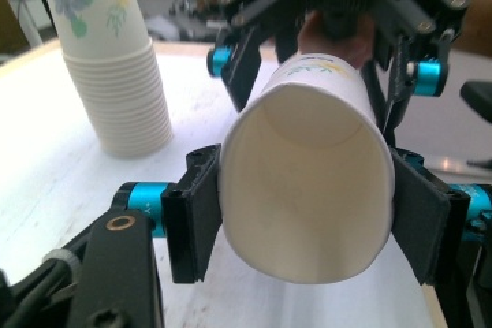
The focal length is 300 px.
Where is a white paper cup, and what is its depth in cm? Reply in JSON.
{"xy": [312, 230], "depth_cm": 10.5}
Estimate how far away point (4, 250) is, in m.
0.212
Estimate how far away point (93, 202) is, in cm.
24.9
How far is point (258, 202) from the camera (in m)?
0.106
